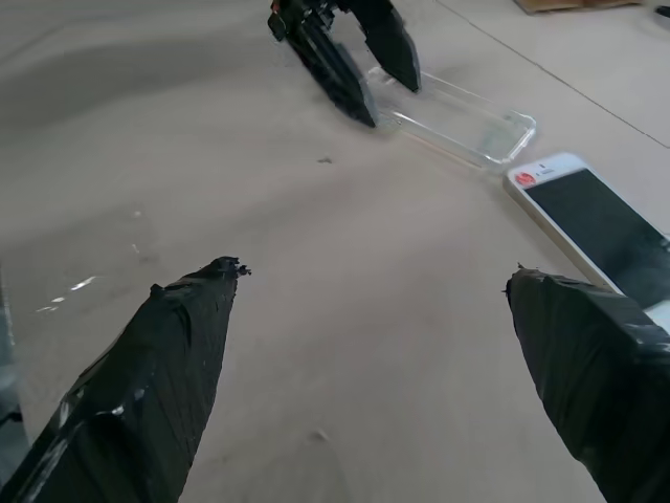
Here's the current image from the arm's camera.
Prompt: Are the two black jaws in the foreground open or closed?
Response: The foreground jaws are open.

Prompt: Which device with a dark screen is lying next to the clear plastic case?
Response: Smartphone

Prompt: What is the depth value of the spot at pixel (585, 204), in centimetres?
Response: Approx. 23.0 cm.

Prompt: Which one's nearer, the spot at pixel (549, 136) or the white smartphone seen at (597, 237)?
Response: The white smartphone seen at (597, 237).

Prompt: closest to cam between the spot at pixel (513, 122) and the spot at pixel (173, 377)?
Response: The spot at pixel (173, 377).

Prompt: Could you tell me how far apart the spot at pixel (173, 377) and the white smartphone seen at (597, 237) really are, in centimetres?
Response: Approx. 22.8 cm.

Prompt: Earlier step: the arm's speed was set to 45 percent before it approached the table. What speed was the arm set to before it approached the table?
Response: 45 percent

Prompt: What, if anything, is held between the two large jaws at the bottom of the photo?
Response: Nothing is held between them.

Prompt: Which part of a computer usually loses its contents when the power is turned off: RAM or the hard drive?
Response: RAM

